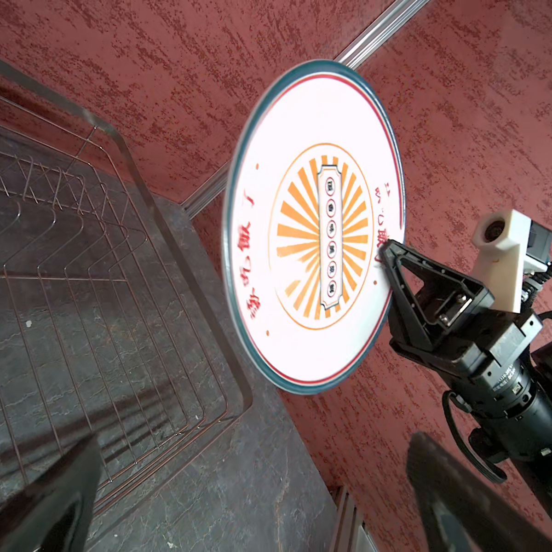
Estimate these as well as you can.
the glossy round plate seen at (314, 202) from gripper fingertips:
5.3 inches
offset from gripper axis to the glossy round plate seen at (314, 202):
right: 1.4 inches, up: 1.6 inches
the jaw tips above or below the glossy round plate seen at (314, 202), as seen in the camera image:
below
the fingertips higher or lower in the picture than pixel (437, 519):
higher
